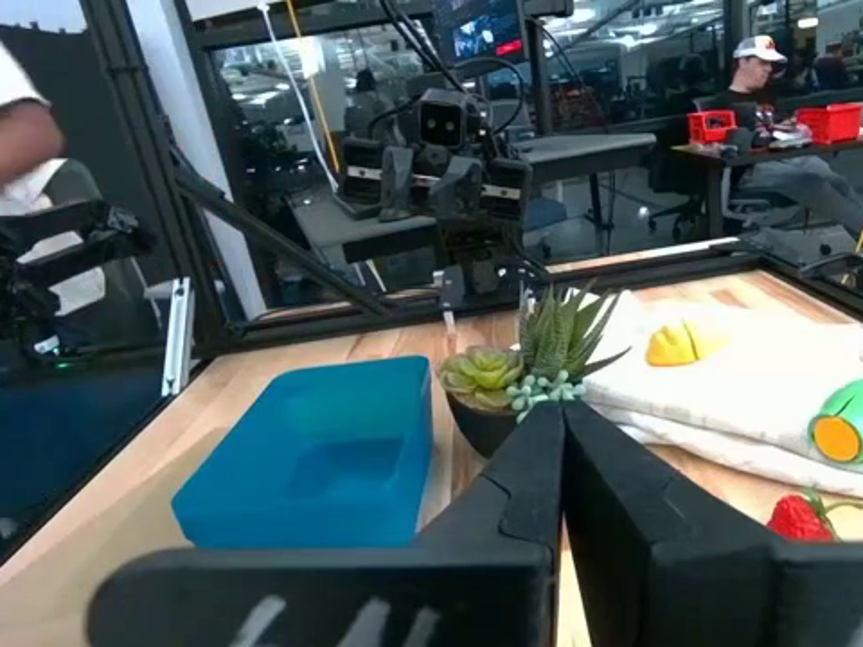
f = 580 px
Q: in the end effector's frame, how should the end effector translate to align with the strawberry at 800,523, in centimeters?
14.1 right and 14.9 down
What's the along-axis gap between the gripper tips and the strawberry at 800,523, in centimeters? Just the number.
15.4
